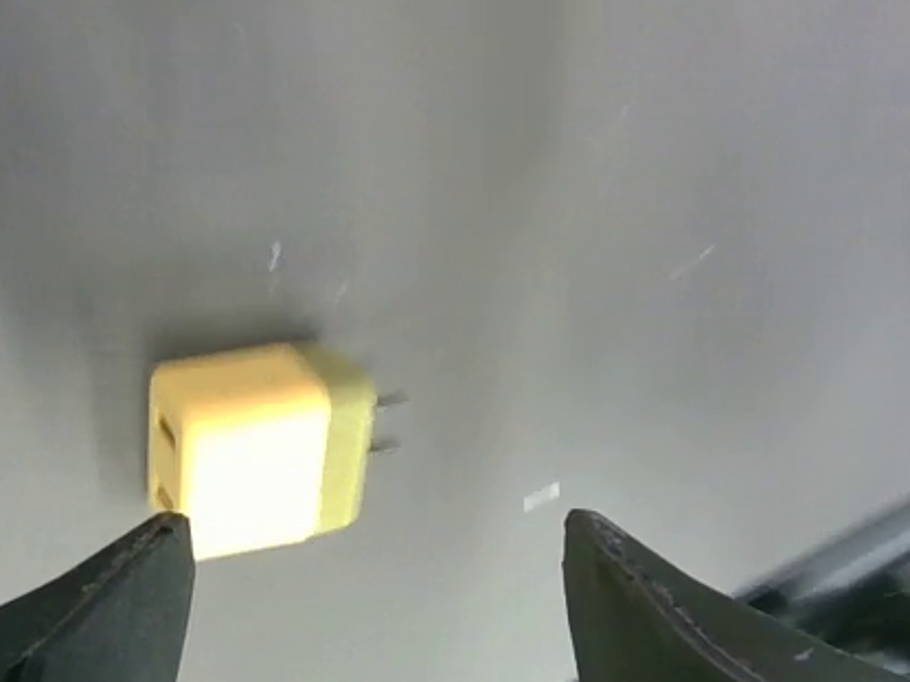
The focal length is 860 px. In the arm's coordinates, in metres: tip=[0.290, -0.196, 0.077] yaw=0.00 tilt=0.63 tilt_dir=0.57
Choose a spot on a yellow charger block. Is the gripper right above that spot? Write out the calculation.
Yellow charger block: pixel (257, 430)
Going straight down, the gripper lands at: (268, 421)
Gap right in the image ≈ -0.003 m
Gap up in the image ≈ -0.001 m
Image right, in the arm's axes = (cos(yaw), sin(yaw)) = (cos(0.00), sin(0.00)) = (1.000, 0.000)
Image up, in the arm's axes = (-sin(yaw), cos(yaw)) = (0.000, 1.000)
Move = gap right × image right + gap up × image up = -0.003 × (1.000, 0.000) + (-0.001) × (0.000, 1.000) = (-0.003, -0.001) m
Target = tip + move = (0.290, -0.196) + (-0.003, -0.001) = (0.287, -0.197) m
Distance to move = √((-0.003)² + (-0.001)²) = 0.003 m
Lined up (within 0.02 m)? 0.003 < 0.02, so yes
